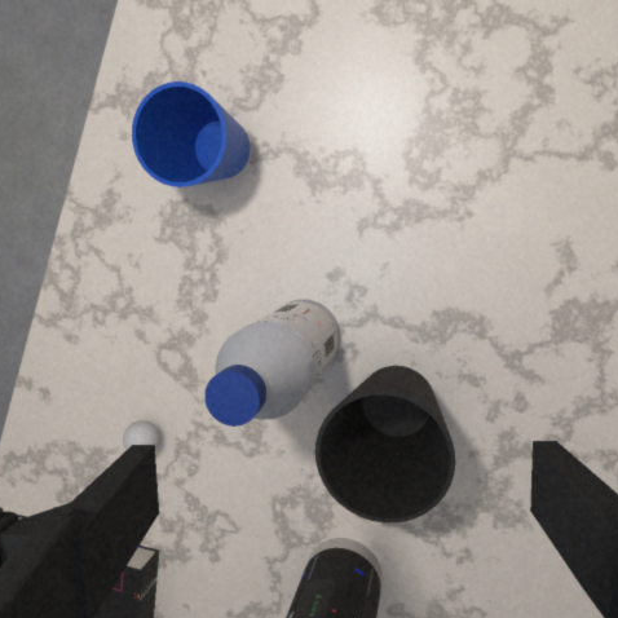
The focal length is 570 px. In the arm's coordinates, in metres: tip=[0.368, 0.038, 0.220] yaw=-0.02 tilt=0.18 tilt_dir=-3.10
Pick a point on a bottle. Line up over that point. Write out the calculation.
Bottle: pixel (272, 363)
Going straight down, the gripper lands at: (404, 314)
Error right in the picture ≈ -0.065 m
Error up in the picture ≈ -0.005 m
Picture right, in the arm's axes = (cos(yaw), sin(yaw)) = (cos(-0.02), sin(-0.02)) = (1.000, -0.020)
Picture up, in the arm's axes = (-sin(yaw), cos(yaw)) = (0.020, 1.000)
Move = error right · picture right + error up · picture up = -0.065 · (1.000, -0.020) + (-0.005) · (0.020, 1.000) = (-0.065, -0.004) m
Goal = tip + move = (0.368, 0.038) + (-0.065, -0.004) = (0.303, 0.034) m
Length of the move = √((-0.065)² + (-0.004)²) = 0.065 m
Lined up before moving (within 0.02 m)? 0.065 ≥ 0.02, so no
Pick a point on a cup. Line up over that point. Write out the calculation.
Cup: pixel (387, 447)
Going straight down, the gripper lands at: (404, 314)
Error right in the picture ≈ -0.011 m
Error up in the picture ≈ -0.097 m
Picture right, in the arm's axes = (cos(yaw), sin(yaw)) = (cos(-0.02), sin(-0.02)) = (1.000, -0.020)
Picture up, in the arm's axes = (-sin(yaw), cos(yaw)) = (0.020, 1.000)
Move = error right · picture right + error up · picture up = -0.011 · (1.000, -0.020) + (-0.097) · (0.020, 1.000) = (-0.013, -0.097) m
Goal = tip + move = (0.368, 0.038) + (-0.013, -0.097) = (0.355, -0.059) m
Length of the move = √((-0.013)² + (-0.097)²) = 0.098 m
Lined up before moving (within 0.02 m)? 0.098 ≥ 0.02, so no
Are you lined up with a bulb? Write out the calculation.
Bulb: pixel (141, 435)
Going straight down, the gripper lands at: (404, 314)
Error right in the picture ≈ -0.212 m
Error up in the picture ≈ -0.099 m
Picture right, in the arm's axes = (cos(yaw), sin(yaw)) = (cos(-0.02), sin(-0.02)) = (1.000, -0.020)
Picture up, in the arm's axes = (-sin(yaw), cos(yaw)) = (0.020, 1.000)
Move = error right · picture right + error up · picture up = -0.212 · (1.000, -0.020) + (-0.099) · (0.020, 1.000) = (-0.214, -0.095) m
Goal = tip + move = (0.368, 0.038) + (-0.214, -0.095) = (0.154, -0.057) m
Length of the move = √((-0.214)² + (-0.095)²) = 0.234 m
Lined up (within 0.02 m)? 0.234 ≥ 0.02, so no
